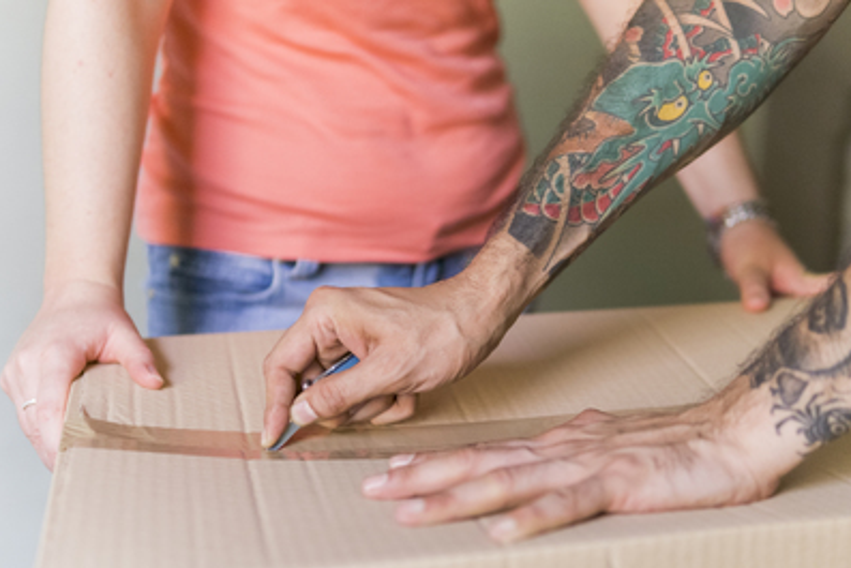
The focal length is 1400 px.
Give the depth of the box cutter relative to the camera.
96.1 cm

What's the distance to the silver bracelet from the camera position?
129.2 cm

